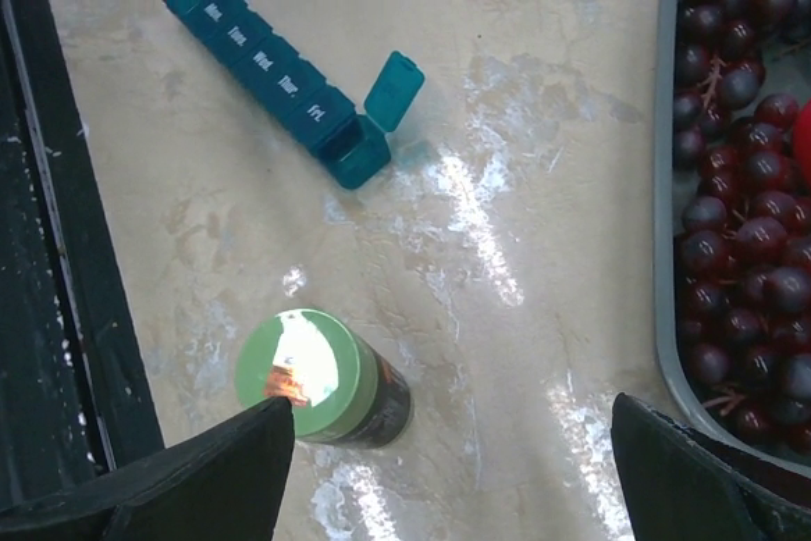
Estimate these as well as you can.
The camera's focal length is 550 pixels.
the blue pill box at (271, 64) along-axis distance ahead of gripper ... 271 millimeters.
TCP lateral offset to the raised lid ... Left by 35 millimeters.
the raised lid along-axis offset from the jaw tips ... 233 millimeters.
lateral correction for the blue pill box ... Left.
